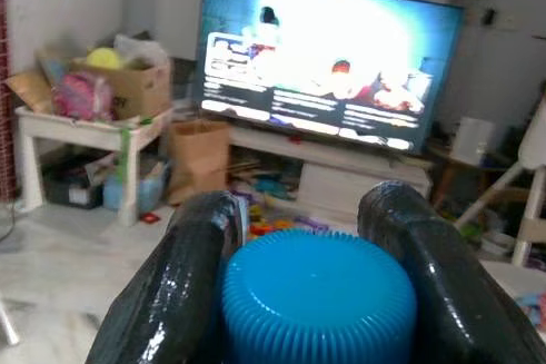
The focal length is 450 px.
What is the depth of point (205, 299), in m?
0.065
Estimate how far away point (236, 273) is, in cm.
7.1
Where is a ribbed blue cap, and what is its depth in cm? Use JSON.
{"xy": [320, 306], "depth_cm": 6.4}
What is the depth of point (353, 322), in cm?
6.1
